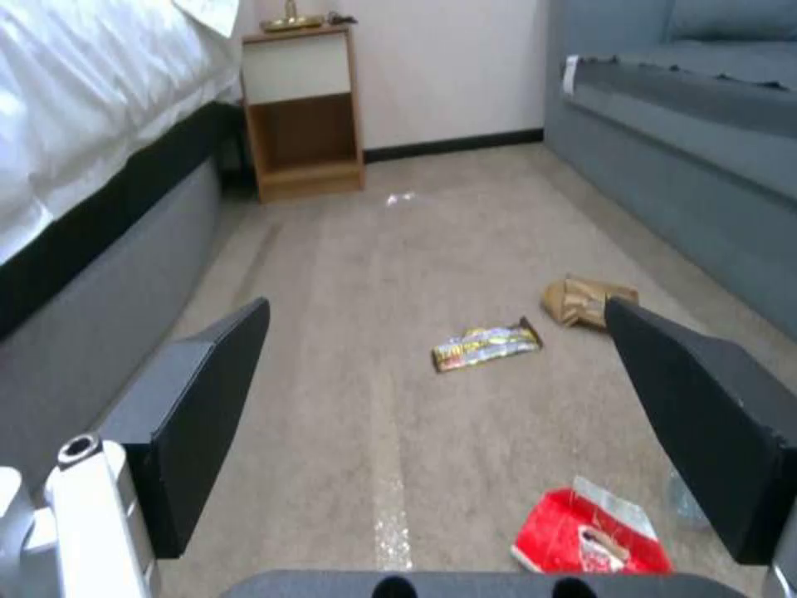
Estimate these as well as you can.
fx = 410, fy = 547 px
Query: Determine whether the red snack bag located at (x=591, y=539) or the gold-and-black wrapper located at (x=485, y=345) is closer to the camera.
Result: The red snack bag.
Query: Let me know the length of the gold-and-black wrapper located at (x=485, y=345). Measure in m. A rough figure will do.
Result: 0.20m.
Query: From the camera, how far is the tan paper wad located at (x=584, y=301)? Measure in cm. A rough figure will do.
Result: 78cm.
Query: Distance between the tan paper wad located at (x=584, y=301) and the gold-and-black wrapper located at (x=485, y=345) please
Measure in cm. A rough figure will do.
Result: 21cm.
